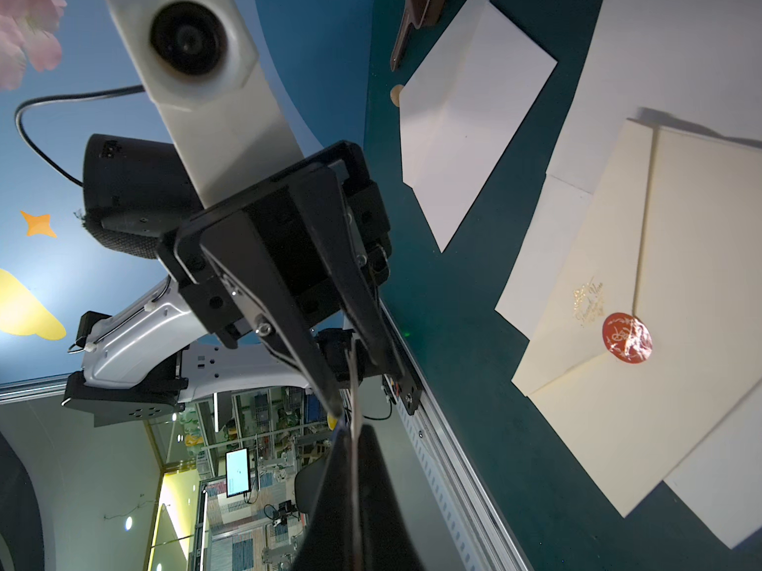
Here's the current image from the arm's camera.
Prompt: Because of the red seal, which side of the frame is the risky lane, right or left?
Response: right

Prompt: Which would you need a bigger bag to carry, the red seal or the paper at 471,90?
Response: the paper

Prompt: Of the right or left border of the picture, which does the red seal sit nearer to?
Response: right

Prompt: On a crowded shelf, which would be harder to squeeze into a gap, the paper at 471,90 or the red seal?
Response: the paper

